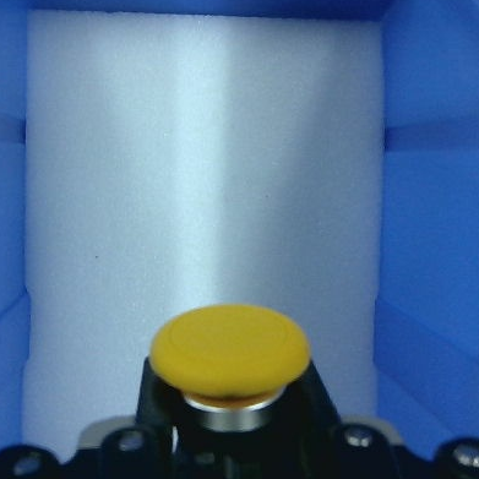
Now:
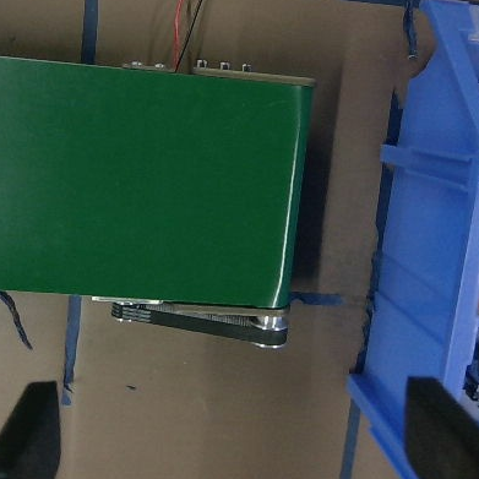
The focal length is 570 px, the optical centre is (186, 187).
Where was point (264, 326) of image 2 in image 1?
out of view
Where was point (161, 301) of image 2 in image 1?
out of view
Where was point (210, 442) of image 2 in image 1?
out of view
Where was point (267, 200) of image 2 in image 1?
out of view
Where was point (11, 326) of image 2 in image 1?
out of view
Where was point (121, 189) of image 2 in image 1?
out of view
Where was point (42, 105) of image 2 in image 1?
out of view
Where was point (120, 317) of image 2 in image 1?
out of view
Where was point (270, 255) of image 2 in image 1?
out of view
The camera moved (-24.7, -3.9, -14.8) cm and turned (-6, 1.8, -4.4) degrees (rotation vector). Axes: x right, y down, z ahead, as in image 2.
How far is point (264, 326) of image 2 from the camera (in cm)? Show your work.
Same point in image 1: out of view, so can't triangulate
Estimated depth ≈ 38.7 cm
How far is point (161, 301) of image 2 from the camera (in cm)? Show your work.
Same point in image 1: out of view, so can't triangulate
Estimated depth ≈ 38.1 cm
